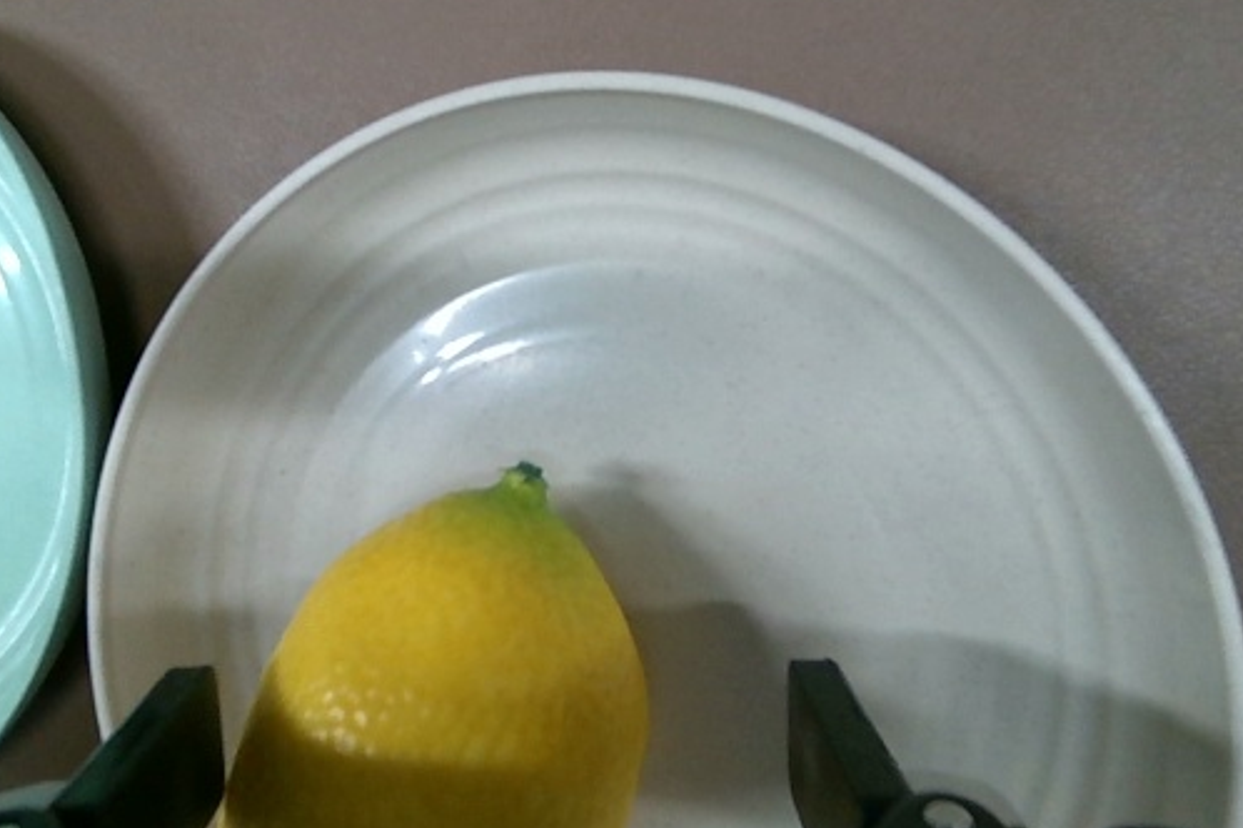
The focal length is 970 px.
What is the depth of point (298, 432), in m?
0.19
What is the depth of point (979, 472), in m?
0.15
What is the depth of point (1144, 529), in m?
0.14
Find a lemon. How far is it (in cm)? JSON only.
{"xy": [445, 744], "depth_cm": 13.1}
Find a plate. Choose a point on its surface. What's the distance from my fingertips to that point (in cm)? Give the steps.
Where the fingertips would meet: at (506, 677), depth ≈ 16.4 cm
Plate: at (827, 420), depth ≈ 16.2 cm
Forward = object depth - fingertip depth = 16.2 - 16.4 = -0.2 cm
Right of the fingertips ≈ 5.4 cm
Down from the fingertips ≈ -4.4 cm
Total distance = √(forward² + right² + down²) = √((-0.2)² + 5.4² + (-4.4)²) = 7.0 cm
